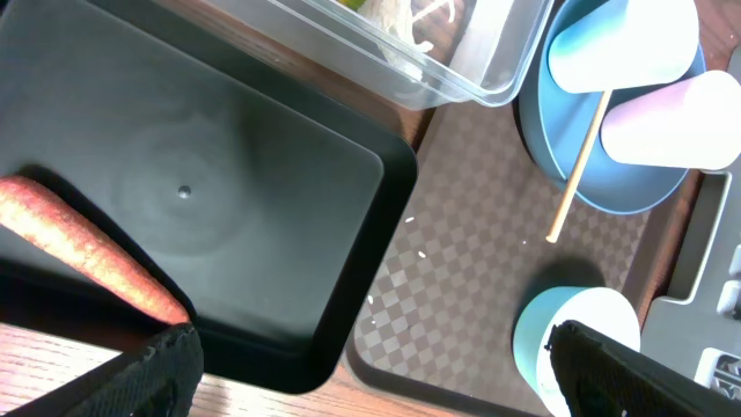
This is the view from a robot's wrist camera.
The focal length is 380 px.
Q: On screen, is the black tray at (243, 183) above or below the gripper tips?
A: above
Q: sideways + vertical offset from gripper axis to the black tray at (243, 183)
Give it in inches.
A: left: 3.5 in and down: 1.1 in
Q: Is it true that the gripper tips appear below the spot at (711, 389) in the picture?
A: no
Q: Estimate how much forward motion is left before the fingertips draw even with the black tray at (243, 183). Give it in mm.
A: 172 mm
